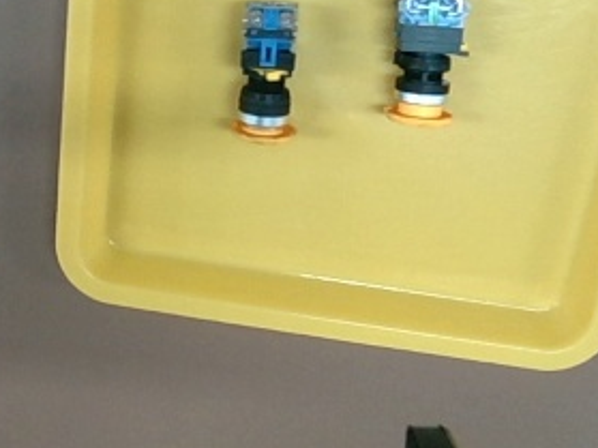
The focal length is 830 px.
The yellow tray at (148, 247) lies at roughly 52.0 cm from the camera.
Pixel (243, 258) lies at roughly 52.1 cm from the camera.
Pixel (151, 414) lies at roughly 56.4 cm from the camera.
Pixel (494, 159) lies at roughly 49.3 cm from the camera.
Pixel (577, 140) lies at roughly 48.8 cm from the camera.
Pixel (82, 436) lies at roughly 57.3 cm from the camera.
